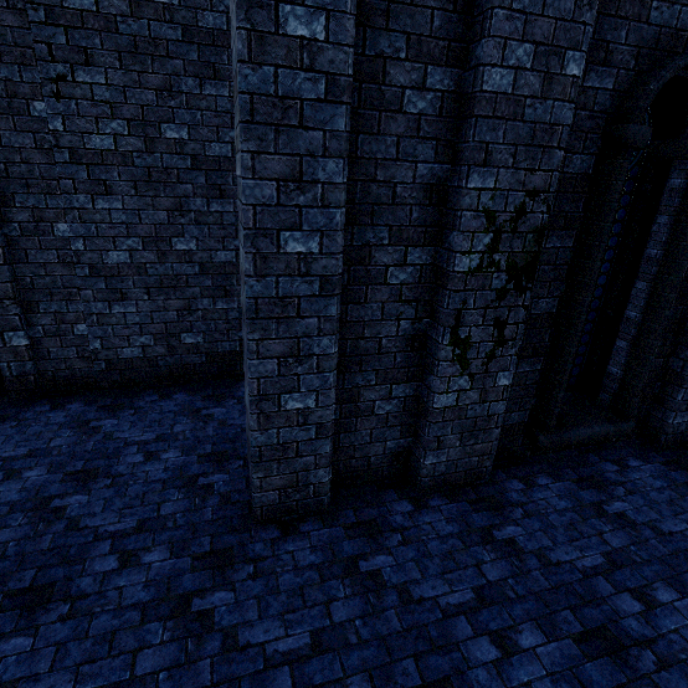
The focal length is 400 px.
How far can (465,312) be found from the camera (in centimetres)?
395

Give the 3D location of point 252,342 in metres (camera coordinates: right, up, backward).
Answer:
(-0.79, 0.02, -3.42)

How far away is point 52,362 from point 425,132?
623 centimetres

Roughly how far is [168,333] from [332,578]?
449 cm

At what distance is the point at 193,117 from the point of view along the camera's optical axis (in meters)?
5.34

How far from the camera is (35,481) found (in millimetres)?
4579

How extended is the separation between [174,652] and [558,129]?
17.4ft

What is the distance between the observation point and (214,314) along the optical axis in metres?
6.52

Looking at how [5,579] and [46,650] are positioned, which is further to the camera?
[5,579]

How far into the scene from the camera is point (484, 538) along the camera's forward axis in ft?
14.0

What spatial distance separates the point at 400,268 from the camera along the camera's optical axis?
3.88m

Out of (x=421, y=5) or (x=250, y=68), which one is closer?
(x=250, y=68)

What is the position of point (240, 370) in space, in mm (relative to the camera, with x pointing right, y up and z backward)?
(-1849, -462, -7051)

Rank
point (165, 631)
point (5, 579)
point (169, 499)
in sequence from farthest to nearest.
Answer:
1. point (169, 499)
2. point (5, 579)
3. point (165, 631)

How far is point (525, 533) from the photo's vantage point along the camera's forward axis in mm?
4355

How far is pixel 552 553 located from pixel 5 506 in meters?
5.71

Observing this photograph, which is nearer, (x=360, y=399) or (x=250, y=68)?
(x=250, y=68)

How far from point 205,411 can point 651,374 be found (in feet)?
21.0

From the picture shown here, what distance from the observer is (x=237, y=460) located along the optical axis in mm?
5117

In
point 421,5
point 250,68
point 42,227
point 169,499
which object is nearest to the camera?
point 250,68

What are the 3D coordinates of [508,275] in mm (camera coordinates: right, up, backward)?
(1618, 687, -3927)

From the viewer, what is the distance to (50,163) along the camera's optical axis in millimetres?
5078

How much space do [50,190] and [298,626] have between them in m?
5.96
